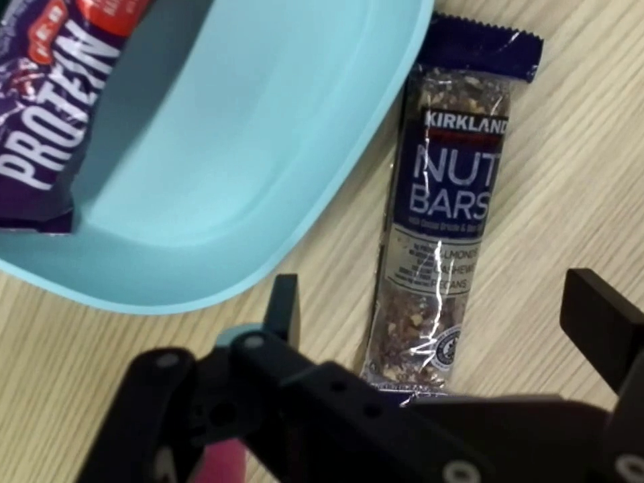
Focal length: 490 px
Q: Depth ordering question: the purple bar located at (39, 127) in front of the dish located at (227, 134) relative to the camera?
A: Yes.
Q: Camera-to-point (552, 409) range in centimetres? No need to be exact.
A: Around 9 centimeters.
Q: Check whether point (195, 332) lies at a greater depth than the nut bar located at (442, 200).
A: Yes.
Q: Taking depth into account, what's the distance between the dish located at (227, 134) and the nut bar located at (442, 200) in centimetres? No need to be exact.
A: Around 8 centimeters.
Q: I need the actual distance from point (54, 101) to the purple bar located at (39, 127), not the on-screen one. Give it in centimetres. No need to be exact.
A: Around 1 centimeter.
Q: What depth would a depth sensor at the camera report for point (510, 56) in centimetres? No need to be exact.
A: Around 16 centimeters.
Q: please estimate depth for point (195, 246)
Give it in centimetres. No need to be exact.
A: Around 20 centimeters.
